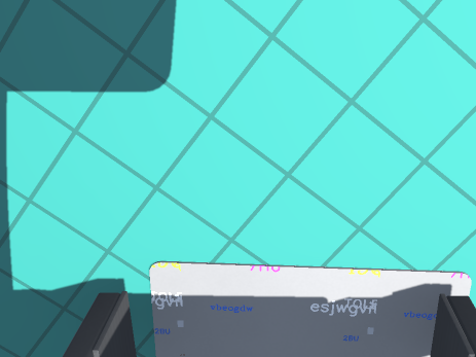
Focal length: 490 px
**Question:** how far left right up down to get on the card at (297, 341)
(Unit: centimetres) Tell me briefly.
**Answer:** 0.4 cm right and 0.9 cm down to line up with the card at (297, 341).

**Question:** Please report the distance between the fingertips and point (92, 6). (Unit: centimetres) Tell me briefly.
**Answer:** About 9.1 cm.

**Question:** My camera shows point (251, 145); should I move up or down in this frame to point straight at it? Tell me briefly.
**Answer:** Should be up.

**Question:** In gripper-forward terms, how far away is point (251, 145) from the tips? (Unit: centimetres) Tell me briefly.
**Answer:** Looks like 0.8 cm.

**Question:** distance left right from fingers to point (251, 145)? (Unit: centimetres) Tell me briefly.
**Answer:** 0.8 cm left, approximately.

